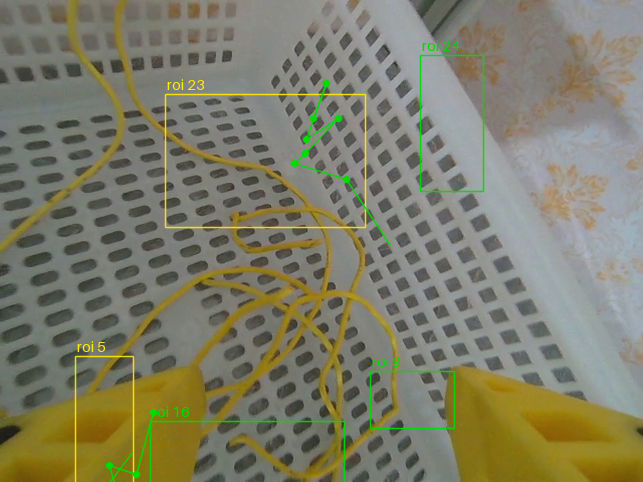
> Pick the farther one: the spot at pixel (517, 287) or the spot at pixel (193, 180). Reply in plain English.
The spot at pixel (193, 180) lies farther out.
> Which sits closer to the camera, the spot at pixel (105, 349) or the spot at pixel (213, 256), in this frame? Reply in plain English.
That would be the spot at pixel (105, 349).
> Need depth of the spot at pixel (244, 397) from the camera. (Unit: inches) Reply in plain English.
Maybe 7.4 inches.
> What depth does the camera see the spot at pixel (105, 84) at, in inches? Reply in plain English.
Its depth is about 8.1 inches.
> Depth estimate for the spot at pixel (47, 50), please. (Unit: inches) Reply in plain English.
7.3 inches from the camera.
